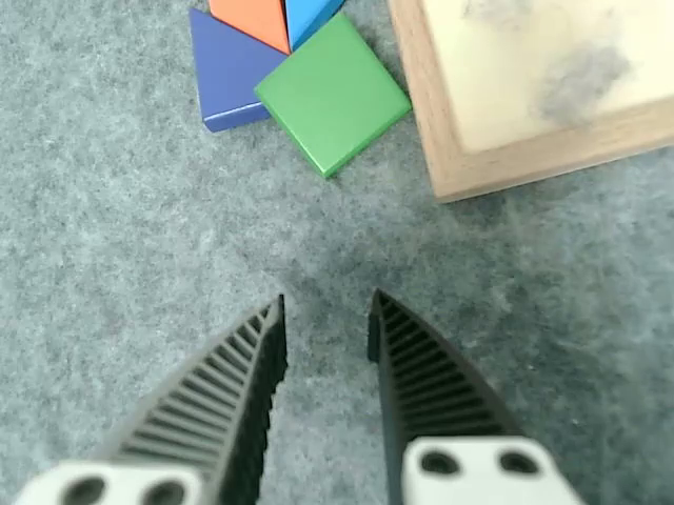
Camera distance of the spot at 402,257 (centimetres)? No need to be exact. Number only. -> 14
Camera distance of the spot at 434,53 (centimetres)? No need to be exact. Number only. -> 14
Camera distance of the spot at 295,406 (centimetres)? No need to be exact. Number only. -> 15
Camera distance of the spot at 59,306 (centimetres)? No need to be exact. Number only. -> 17
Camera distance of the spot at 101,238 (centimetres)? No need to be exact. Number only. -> 17
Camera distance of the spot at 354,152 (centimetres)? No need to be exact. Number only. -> 14
